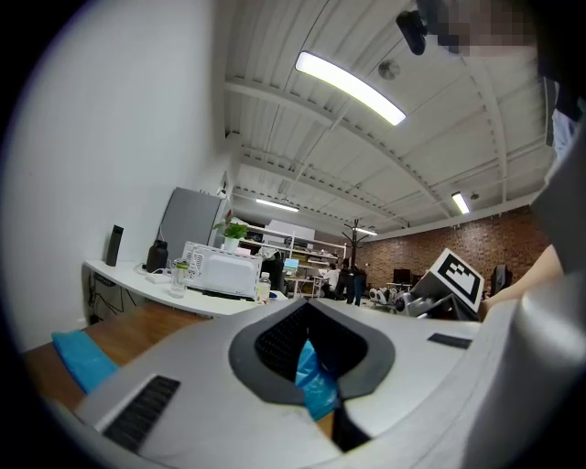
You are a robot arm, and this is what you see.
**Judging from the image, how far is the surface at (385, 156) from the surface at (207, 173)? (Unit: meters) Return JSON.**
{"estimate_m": 2.55}

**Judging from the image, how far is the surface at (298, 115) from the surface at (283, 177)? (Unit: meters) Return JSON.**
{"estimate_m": 1.25}

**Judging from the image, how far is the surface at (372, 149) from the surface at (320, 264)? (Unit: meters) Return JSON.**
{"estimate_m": 3.23}

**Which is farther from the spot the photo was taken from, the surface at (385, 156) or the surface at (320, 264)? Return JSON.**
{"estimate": "surface at (320, 264)"}

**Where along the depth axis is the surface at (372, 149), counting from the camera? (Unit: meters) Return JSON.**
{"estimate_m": 1.68}

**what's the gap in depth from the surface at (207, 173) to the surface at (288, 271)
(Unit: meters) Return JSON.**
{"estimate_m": 1.38}

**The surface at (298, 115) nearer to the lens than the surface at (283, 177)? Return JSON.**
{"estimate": true}

